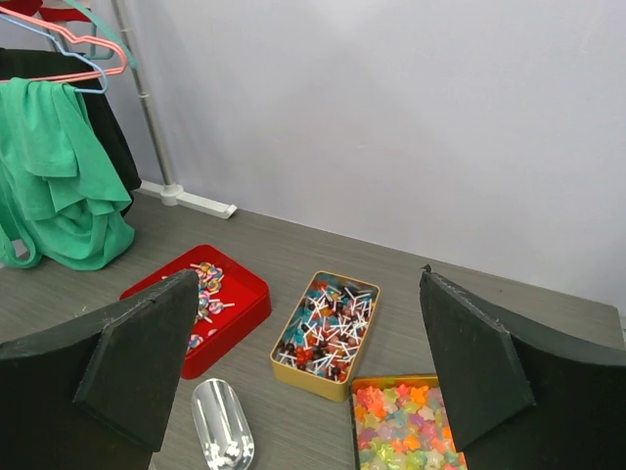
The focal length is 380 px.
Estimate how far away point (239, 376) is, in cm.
56.6
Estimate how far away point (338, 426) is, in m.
0.507
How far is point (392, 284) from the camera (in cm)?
70.3
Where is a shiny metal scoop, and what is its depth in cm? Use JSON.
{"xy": [225, 435], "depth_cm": 45.8}
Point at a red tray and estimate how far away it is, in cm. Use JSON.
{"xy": [245, 289], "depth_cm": 69.5}
